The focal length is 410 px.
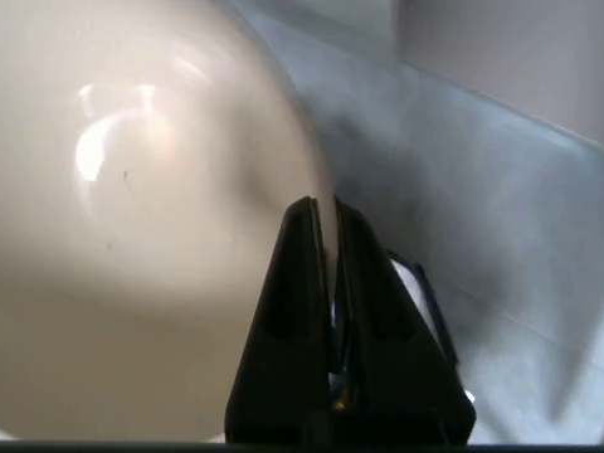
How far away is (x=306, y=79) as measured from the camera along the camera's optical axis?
69.3 centimetres

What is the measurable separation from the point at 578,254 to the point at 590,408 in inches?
9.10

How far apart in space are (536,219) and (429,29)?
1.074 ft

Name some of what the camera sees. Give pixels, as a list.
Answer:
- bowl (83, 214)

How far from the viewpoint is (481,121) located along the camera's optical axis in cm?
64.2

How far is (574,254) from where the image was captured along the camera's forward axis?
622mm

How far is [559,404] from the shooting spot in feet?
2.071

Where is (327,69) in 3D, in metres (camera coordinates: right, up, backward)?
(0.042, 0.260, -0.684)

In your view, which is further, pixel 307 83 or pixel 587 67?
pixel 307 83

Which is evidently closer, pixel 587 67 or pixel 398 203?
pixel 587 67

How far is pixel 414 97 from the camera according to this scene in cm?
66.1

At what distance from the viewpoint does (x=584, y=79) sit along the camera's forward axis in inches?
19.19

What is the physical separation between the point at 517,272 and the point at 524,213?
0.092 meters

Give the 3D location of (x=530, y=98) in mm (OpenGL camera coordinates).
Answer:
(279, 156, -506)

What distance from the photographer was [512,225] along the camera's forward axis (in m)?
0.639

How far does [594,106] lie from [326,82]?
1.233 feet

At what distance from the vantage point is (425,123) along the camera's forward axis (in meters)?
0.659
